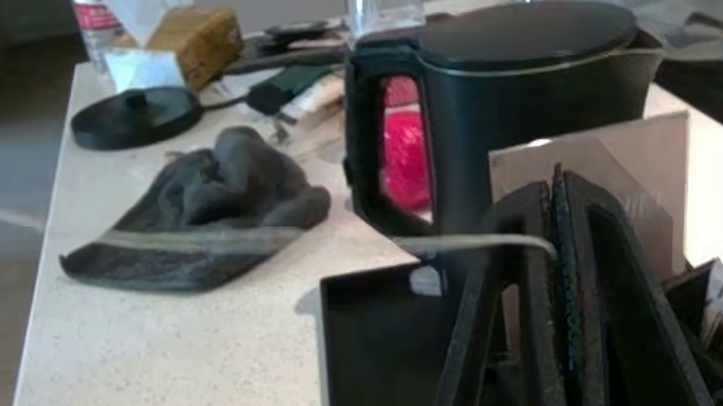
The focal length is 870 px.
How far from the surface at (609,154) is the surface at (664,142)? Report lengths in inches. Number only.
1.1

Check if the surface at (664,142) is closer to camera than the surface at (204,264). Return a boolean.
true

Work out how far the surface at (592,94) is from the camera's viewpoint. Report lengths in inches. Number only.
16.7

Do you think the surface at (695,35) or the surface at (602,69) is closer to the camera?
surface at (602,69)

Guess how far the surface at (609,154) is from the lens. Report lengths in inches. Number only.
16.3

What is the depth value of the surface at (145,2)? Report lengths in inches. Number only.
42.3

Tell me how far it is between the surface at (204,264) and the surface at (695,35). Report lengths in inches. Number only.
28.6

